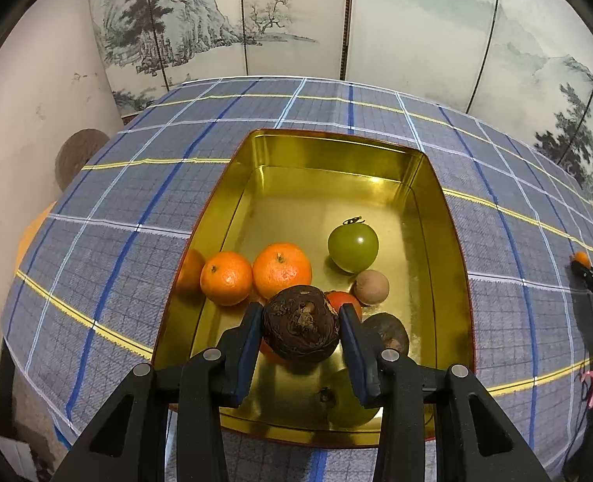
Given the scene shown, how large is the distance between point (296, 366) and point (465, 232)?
0.688 ft

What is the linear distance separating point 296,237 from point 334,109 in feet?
0.877

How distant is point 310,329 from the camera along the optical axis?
0.095 m

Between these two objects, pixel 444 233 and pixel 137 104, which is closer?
pixel 444 233

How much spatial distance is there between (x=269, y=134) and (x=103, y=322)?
236 millimetres

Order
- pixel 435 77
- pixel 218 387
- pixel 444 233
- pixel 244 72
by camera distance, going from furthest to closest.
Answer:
pixel 244 72, pixel 435 77, pixel 444 233, pixel 218 387

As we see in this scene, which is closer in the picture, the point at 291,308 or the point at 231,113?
the point at 291,308

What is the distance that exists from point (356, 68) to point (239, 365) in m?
0.903

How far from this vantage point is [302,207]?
0.718ft

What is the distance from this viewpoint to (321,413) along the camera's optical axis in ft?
0.402

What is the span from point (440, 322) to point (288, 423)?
0.127m

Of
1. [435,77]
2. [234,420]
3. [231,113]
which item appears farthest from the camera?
[435,77]

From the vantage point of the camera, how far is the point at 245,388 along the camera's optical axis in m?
0.070

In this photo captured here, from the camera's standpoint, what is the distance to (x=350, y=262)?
16.3cm

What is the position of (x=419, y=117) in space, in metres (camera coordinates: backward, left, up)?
(-0.360, -0.228, 0.232)

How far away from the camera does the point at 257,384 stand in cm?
13.4

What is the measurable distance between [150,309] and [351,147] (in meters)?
0.232

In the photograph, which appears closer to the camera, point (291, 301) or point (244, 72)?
point (291, 301)

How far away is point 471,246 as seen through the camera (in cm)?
19.7

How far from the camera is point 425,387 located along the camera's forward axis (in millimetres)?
60

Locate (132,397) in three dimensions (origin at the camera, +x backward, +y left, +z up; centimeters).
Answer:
(-4.9, 5.1, -4.8)

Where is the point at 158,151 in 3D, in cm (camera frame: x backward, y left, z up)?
(-29.0, 20.2, 13.1)

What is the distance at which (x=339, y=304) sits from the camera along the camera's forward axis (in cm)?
13.9
